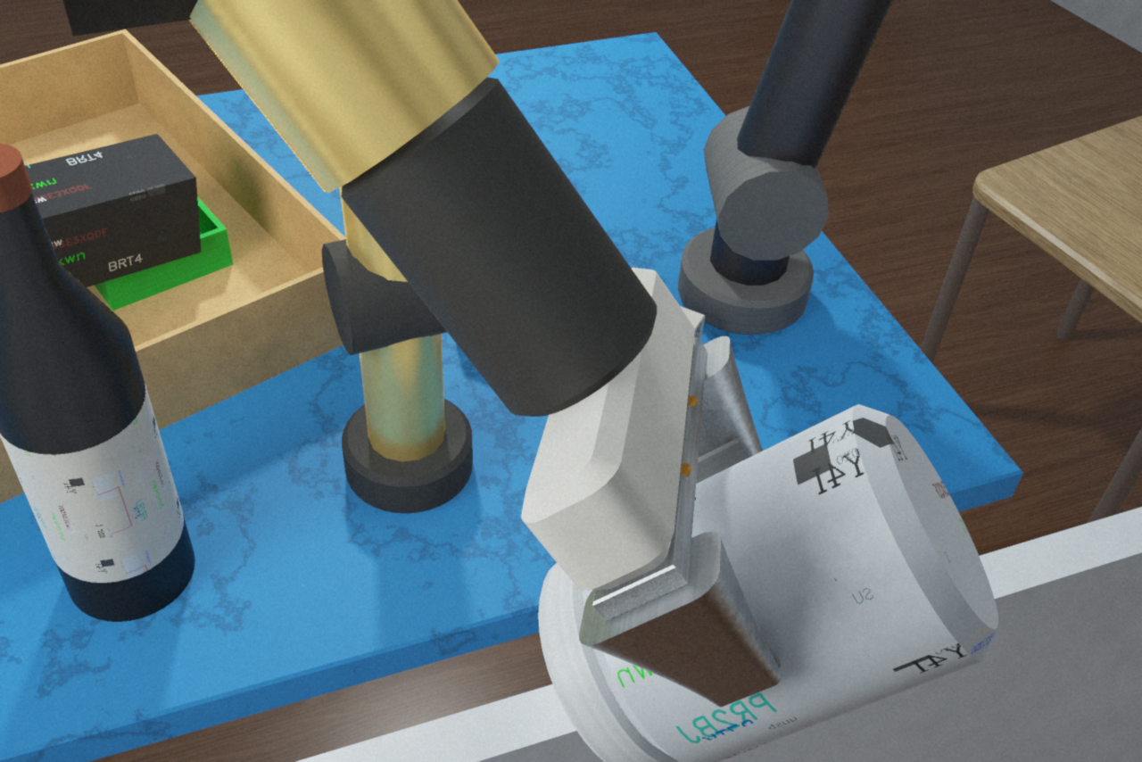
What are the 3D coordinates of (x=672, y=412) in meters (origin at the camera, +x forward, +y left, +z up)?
(0.288, -0.025, -0.008)

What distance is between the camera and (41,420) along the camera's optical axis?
576 millimetres

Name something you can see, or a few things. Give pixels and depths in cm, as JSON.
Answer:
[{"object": "jar", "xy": [815, 589], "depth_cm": 27.8}]

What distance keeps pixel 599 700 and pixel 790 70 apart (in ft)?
1.89

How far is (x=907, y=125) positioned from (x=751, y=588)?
100.77 inches

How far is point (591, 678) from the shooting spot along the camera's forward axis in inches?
12.04

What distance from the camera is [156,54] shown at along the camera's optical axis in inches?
106.93

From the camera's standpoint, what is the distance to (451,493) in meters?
0.77

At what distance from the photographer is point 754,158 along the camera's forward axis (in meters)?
0.83

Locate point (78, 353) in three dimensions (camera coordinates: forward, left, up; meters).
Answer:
(0.569, 0.241, 0.013)

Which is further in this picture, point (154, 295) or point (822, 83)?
point (154, 295)

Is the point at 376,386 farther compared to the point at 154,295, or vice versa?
the point at 154,295

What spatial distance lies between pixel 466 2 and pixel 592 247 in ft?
9.43

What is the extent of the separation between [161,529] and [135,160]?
32.0cm

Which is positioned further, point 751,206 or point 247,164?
point 247,164

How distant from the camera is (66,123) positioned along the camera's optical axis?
1.06 m

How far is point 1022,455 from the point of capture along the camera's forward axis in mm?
1938

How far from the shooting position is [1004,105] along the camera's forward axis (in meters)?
2.74
